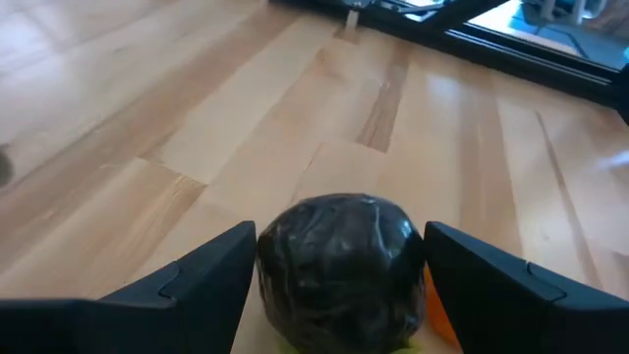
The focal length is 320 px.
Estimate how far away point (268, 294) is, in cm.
9.9
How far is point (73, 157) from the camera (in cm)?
16.7
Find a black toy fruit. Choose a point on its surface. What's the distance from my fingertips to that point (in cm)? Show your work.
Where the fingertips would meet: at (346, 235), depth ≈ 11.0 cm
Black toy fruit: at (340, 265), depth ≈ 9.0 cm
Forward = object depth - fingertip depth = 9.0 - 11.0 = -2.0 cm
Right of the fingertips ≈ -0.3 cm
Down from the fingertips ≈ 0.5 cm
Distance = sqrt(forward^2 + right^2 + down^2) = sqrt((-2.0)^2 + (-0.3)^2 + 0.5^2) = 2.1 cm
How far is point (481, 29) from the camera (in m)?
0.377
